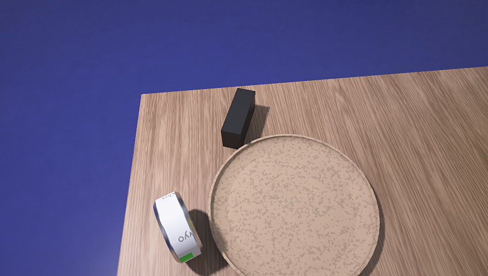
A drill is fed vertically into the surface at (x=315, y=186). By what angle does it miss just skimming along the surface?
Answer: 90 deg
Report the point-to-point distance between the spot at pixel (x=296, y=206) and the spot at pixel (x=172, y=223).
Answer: 0.18 m
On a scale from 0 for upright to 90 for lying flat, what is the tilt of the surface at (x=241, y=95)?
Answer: 90 deg
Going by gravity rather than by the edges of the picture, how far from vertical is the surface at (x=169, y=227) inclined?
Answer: 72 deg
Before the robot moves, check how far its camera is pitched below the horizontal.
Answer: 56 deg
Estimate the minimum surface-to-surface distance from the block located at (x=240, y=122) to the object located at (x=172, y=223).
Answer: 0.12 m
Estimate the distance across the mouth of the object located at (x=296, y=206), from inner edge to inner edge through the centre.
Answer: 0.23 m
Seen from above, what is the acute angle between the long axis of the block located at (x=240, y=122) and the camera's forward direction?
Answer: 17 deg
